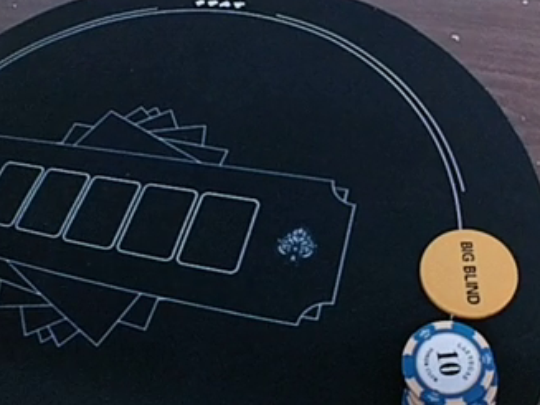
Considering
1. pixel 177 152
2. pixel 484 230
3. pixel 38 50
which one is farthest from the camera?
pixel 38 50

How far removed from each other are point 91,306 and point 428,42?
27.5cm

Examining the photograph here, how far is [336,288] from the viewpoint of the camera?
0.263m

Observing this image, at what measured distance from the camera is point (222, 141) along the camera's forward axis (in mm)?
329

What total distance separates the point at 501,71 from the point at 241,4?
202 mm

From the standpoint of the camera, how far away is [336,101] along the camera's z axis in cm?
34.0

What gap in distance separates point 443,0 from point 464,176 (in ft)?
0.597

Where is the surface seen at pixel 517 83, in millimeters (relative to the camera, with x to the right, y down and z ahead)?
(162, -80, 339)

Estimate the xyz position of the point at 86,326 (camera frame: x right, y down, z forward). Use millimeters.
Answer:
(-92, 60, 265)

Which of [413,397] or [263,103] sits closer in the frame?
[413,397]

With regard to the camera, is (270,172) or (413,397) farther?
(270,172)

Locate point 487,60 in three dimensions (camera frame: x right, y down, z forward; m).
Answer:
(0.148, -0.099, 0.356)

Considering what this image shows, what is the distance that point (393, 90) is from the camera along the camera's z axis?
342 mm

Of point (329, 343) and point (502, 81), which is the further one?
point (502, 81)

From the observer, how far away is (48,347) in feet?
0.852

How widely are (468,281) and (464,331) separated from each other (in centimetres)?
3.2

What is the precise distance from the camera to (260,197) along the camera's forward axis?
301 millimetres

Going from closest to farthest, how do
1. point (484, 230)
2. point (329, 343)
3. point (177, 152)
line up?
point (329, 343), point (484, 230), point (177, 152)

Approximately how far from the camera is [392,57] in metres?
0.361

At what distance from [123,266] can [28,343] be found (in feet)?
0.209

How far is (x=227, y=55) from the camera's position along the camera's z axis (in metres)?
0.379

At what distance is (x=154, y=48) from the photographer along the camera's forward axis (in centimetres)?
39.4

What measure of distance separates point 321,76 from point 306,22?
2.50 inches
